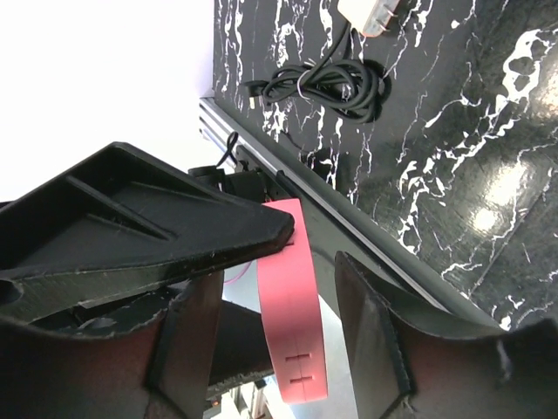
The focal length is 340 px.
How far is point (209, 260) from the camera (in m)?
0.099
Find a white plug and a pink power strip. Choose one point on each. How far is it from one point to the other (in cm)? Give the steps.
White plug: at (369, 17), depth ≈ 29.3 cm
Pink power strip: at (291, 316), depth ≈ 9.4 cm
Gap in the image plane ≈ 21.1 cm
Depth gap = 29.3 − 9.4 = 19.9 cm
Total distance = √(gap in the image plane² + depth gap²) = √(21.1² + 19.9²) = 29.0 cm
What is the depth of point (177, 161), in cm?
81.1
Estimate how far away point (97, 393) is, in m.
0.054
